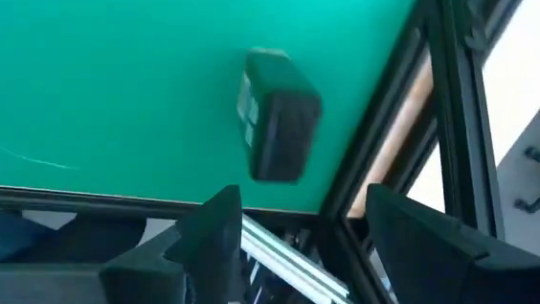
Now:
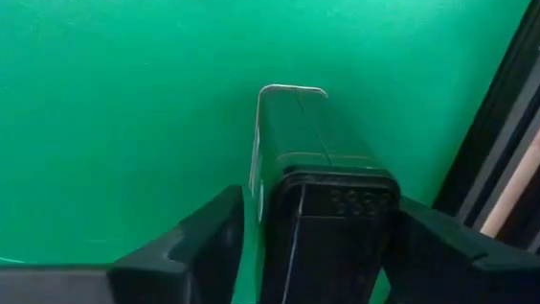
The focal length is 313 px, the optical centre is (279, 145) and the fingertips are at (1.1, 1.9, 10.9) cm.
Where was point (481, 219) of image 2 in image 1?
[380, 142]
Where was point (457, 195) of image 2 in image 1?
[366, 126]
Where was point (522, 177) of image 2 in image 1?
[405, 117]
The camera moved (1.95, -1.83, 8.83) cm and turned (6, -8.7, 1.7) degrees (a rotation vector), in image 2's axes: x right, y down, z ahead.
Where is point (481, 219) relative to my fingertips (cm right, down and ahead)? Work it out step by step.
Same point in image 1: (380, 142)
Lens distortion: small
Without the rotation = (380, 142) rotated by (-6, 8.7, -1.7) degrees = (437, 172)
Parallax in y = 172 − 219 = -47 px
Pixels from centre = 172 − 145 = 27 px
Depth = (focal length × move down − pixels from centre × move ahead) ÷ parallax = (313 × (-1.83) − 27 × 8.83) ÷ (-47) = (-572.79 − 238.41) ÷ (-47) = -811.2 ÷ (-47) = 17.3 cm
Right of the camera = (x − centre x) × depth ÷ focal length = (481 − 279) × 17.3 ÷ 313 = 11.2 cm
Down from the camera = (y − centre y) × depth ÷ focal length = (219 − 145) × 17.3 ÷ 313 = 4.1 cm
Offset = (right, down, depth) − fingertips = (11.2, 4.1, 17.3) − (1.1, 1.9, 10.9) = (10.1, 2.2, 6.4) cm
If I closed now, would that point be between the fingertips? no
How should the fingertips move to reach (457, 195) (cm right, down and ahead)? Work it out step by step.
Same point in image 1: (366, 126)
Lens distortion: small
Without the rotation = (366, 126) rotated by (-6, 8.7, -1.7) degrees = (420, 155)
Parallax in y = 155 − 195 = -40 px
Pixels from centre = 155 − 145 = 10 px
Depth = (focal length × move down − pixels from centre × move ahead) ÷ parallax = (313 × (-1.83) − 10 × 8.83) ÷ (-40) = (-572.79 − 88.3) ÷ (-40) = -661.09 ÷ (-40) = 16.5 cm
Right of the camera = (x − centre x) × depth ÷ focal length = (457 − 279) × 16.5 ÷ 313 = 9.4 cm
Down from the camera = (y − centre y) × depth ÷ focal length = (195 − 145) × 16.5 ÷ 313 = 2.6 cm
Offset = (right, down, depth) − fingertips = (9.4, 2.6, 16.5) − (1.1, 1.9, 10.9) = (8.3, 0.7, 5.6) cm
If I closed now, would that point be between the fingertips? no
